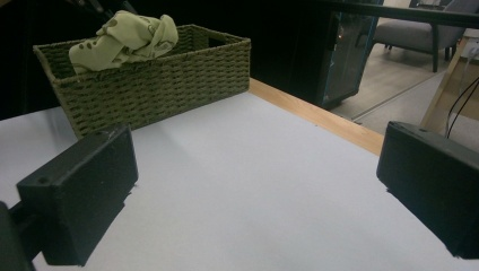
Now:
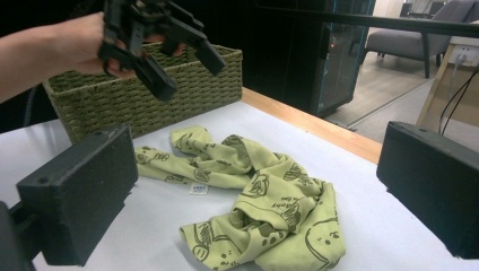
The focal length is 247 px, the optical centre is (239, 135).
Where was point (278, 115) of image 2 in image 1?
[286, 107]
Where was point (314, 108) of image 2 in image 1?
[319, 101]
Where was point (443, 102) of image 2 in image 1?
[452, 97]
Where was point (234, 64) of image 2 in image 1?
[242, 54]
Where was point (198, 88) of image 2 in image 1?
[204, 78]
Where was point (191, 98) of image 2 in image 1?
[197, 88]
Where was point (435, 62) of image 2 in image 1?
[444, 56]
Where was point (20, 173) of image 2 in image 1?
[22, 162]
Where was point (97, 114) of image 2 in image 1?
[101, 103]
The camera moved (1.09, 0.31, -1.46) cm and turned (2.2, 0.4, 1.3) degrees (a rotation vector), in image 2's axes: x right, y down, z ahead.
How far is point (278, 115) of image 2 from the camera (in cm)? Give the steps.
Match in image 1: (286, 107)
Lens distortion: small
Without the rotation = (286, 107) rotated by (-2.2, -0.4, -1.3) degrees = (284, 116)
Shift in x = 284 - 278 = 6 px, too small to triangulate
Estimated depth: about 59.3 cm
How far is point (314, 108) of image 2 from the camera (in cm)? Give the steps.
Match in image 1: (319, 101)
Lens distortion: small
Without the rotation = (319, 101) rotated by (-2.2, -0.4, -1.3) degrees = (316, 109)
Shift in x = 316 - 314 = 2 px, too small to triangulate
Estimated depth: about 164.3 cm
